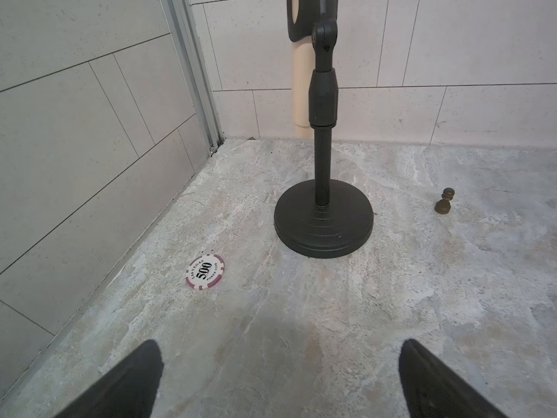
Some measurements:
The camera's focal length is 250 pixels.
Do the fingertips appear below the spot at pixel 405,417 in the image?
no
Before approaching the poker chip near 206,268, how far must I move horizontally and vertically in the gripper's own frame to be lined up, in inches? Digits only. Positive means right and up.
-3.1, -3.3
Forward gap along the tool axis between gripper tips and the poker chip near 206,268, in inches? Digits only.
5.6
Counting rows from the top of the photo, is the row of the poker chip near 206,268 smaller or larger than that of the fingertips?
smaller
